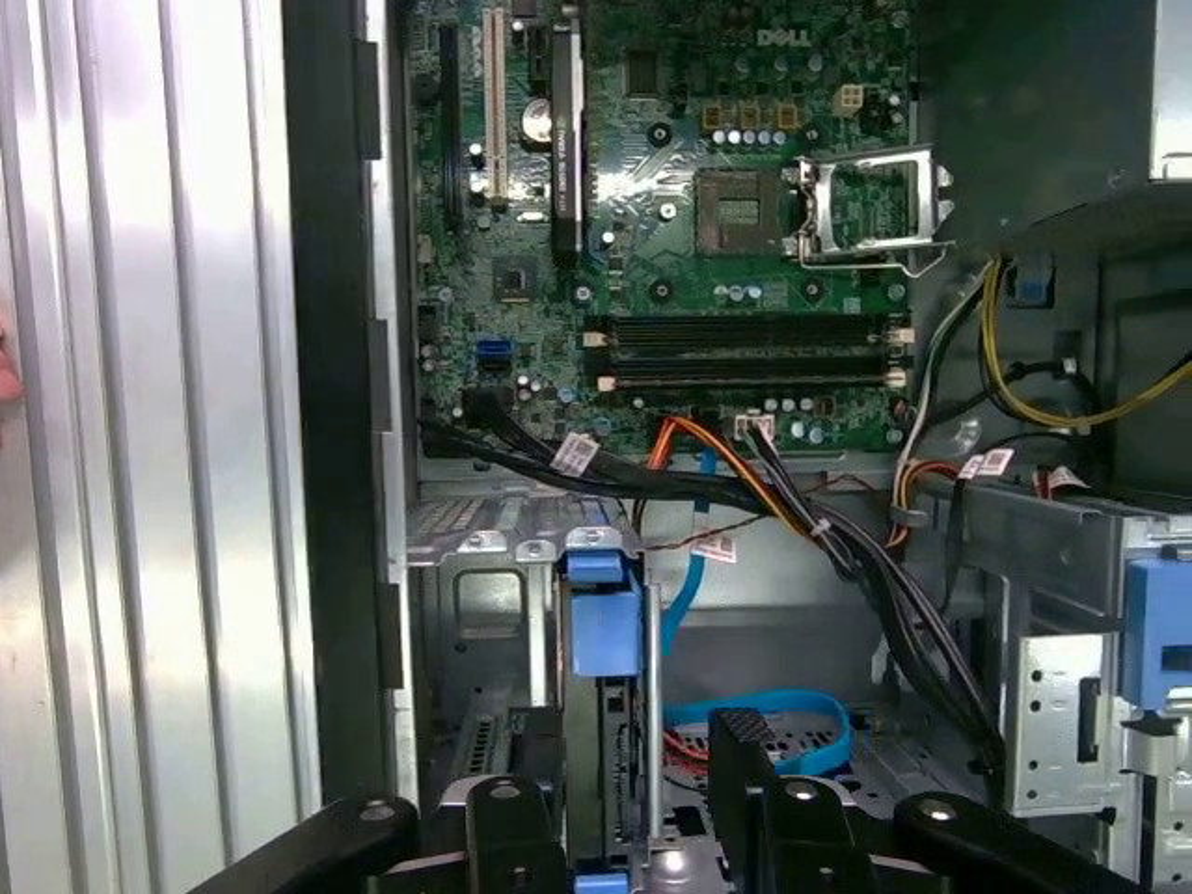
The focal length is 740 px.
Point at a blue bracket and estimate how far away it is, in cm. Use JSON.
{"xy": [1157, 647], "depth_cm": 22.8}
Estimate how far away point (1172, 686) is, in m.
0.230
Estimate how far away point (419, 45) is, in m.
0.348
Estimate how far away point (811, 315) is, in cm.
36.5
